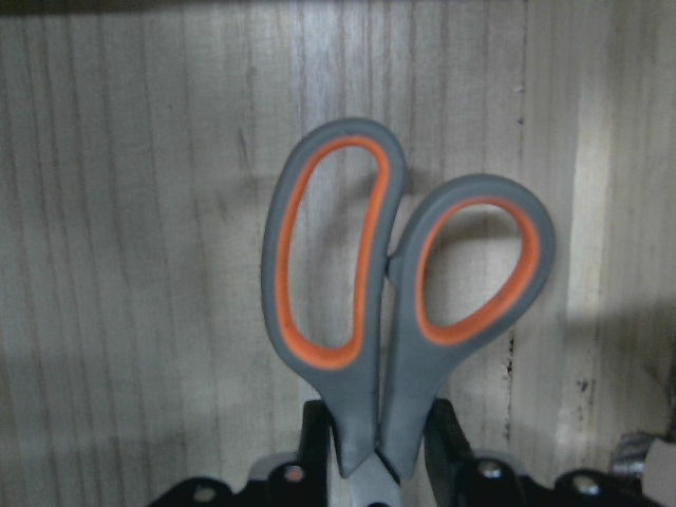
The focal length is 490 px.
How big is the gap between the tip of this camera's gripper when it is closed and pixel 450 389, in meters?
0.03

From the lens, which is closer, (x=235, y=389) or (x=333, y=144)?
(x=333, y=144)

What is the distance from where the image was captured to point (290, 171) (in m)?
0.15

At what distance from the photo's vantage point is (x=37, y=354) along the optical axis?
175 millimetres

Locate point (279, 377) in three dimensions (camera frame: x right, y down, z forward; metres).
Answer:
(-0.022, 0.045, 0.176)

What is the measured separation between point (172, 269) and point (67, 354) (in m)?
0.05

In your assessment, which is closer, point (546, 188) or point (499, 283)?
point (546, 188)

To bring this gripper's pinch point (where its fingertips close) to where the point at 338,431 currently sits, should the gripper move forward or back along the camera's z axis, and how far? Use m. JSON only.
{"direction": "back", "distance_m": 0.022}

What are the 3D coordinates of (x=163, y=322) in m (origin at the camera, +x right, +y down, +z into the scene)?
(-0.062, 0.024, 0.173)

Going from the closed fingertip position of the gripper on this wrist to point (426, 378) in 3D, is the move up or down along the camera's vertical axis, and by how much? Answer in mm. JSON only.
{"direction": "up", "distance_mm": 23}

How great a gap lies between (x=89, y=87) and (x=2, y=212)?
52 mm

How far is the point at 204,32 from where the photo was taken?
157mm

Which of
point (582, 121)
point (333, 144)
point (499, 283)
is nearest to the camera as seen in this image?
point (582, 121)

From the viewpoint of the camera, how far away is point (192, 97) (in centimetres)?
16.1

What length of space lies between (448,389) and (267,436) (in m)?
0.07

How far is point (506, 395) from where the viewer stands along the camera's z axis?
0.582 ft

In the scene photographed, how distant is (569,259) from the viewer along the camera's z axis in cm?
13.3

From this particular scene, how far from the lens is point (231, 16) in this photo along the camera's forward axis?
0.513 feet

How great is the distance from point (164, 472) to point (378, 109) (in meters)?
0.15

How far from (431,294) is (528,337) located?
35 mm

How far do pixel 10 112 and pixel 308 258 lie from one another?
109 mm

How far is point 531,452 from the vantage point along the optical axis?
0.17 m

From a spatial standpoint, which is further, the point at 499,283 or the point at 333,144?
the point at 499,283

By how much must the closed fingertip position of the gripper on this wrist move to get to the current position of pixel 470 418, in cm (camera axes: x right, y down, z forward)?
(3.6, 0.3, 1.9)

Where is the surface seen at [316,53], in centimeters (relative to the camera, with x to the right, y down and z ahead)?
(-0.8, -6.5, 15.9)

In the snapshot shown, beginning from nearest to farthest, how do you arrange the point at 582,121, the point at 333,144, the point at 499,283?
the point at 582,121 < the point at 333,144 < the point at 499,283

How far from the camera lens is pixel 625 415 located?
0.12m
